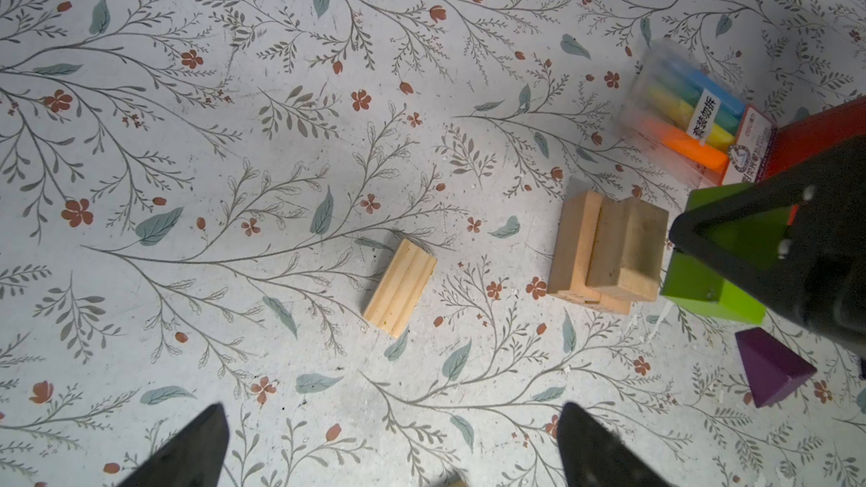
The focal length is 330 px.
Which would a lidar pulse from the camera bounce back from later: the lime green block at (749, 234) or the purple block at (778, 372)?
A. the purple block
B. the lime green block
A
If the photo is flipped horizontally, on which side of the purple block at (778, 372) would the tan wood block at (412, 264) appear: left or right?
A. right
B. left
A
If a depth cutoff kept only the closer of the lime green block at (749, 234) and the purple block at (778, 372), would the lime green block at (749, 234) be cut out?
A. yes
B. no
B
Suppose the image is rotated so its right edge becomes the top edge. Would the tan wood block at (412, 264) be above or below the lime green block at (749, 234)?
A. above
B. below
B
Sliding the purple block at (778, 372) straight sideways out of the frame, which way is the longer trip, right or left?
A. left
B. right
A
